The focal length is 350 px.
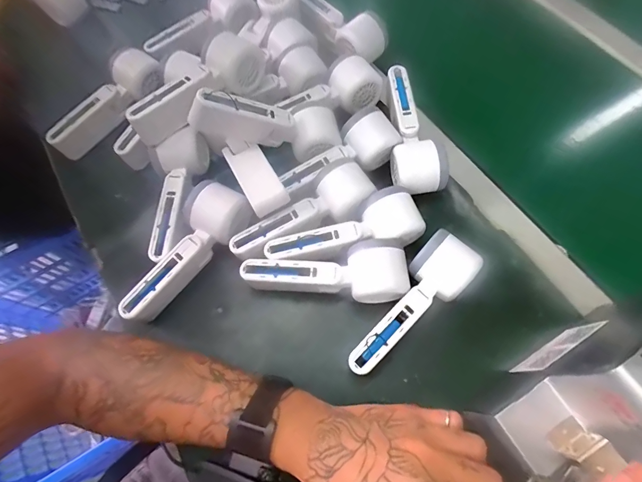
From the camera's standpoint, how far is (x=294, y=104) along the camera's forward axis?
0.432 meters

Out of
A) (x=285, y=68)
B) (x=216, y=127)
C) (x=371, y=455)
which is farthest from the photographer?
(x=285, y=68)

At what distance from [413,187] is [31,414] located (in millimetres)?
396

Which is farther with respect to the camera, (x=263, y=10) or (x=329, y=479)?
(x=263, y=10)

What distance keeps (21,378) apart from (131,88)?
1.227 ft

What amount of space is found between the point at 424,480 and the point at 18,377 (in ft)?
1.003

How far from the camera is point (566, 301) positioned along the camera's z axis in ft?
1.206

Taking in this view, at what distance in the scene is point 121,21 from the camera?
23.61 inches

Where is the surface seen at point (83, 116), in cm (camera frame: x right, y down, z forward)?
(-28.7, -15.0, 42.7)

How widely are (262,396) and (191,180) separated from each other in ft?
0.831

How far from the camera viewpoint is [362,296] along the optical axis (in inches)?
13.74

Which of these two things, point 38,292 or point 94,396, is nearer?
point 94,396

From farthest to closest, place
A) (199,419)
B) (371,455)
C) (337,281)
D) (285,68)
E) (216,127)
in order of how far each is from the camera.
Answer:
1. (285,68)
2. (216,127)
3. (337,281)
4. (199,419)
5. (371,455)

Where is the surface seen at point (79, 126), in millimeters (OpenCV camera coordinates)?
(-296, -140, 434)

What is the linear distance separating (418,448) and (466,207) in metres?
0.266

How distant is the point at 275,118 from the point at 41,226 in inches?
22.72

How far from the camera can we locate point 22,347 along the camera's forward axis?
11.65 inches

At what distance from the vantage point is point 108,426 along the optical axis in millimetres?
289

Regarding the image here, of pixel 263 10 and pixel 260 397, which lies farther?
pixel 263 10

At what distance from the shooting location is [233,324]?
0.389 meters

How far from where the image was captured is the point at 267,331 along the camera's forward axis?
15.35 inches

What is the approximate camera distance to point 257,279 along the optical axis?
35.9 centimetres

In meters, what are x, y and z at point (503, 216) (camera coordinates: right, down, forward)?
(0.212, -0.029, 0.412)
